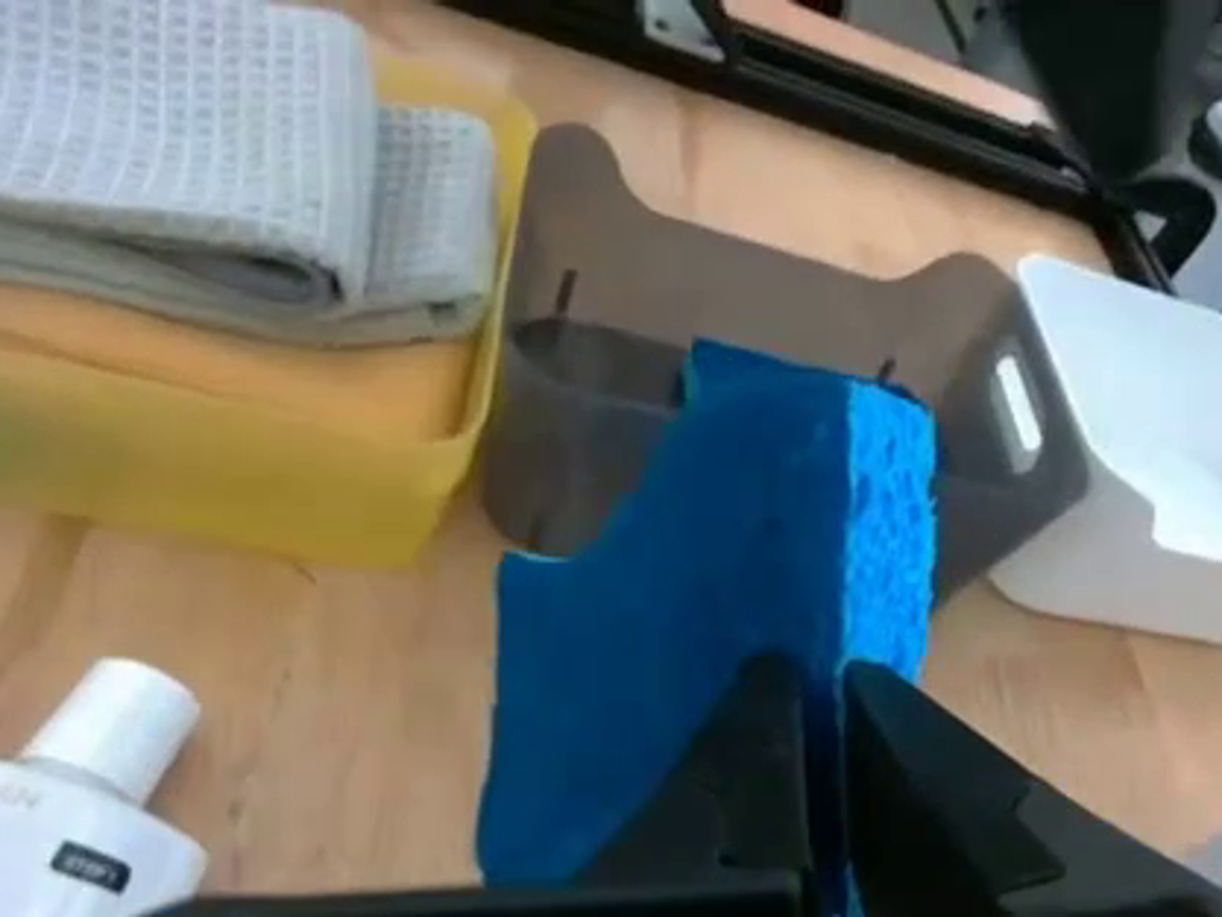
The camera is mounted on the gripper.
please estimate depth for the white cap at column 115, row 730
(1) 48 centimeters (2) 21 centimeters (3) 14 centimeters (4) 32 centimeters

(2) 21 centimeters

